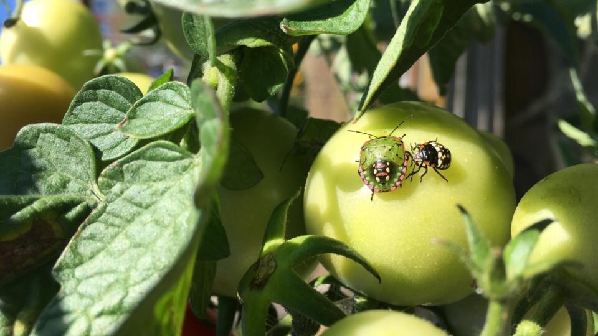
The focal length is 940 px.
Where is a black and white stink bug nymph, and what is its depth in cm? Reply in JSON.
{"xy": [430, 158], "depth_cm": 18.8}
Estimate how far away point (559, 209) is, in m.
0.182
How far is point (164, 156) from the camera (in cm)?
17.1
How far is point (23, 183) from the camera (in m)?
0.190
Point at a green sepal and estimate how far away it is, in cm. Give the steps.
Location: (319, 247)
Edge pixels: (281, 245), (379, 274)
Size in pixels = √((379 - 281)² + (274 - 245)²) = 102 px
True size ≈ 2.0 cm
Distance from the camera = focal length × true size / size in pixels = 940 × 2.0 / 102 = 18.4 cm
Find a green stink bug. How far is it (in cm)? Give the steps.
Location: (383, 162)
Edge pixels: (371, 200), (405, 117)
Size in pixels = √((405 - 371)² + (200 - 117)²) = 90 px
True size ≈ 1.8 cm
Distance from the camera = focal length × true size / size in pixels = 940 × 1.8 / 90 = 18.8 cm
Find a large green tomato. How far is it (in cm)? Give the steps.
Location: (408, 206)
Edge pixels: (309, 233), (504, 165)
Size in pixels = √((504 - 309)² + (233 - 165)²) = 207 px
True size ≈ 4.2 cm
Distance from the camera = focal length × true size / size in pixels = 940 × 4.2 / 207 = 19.1 cm
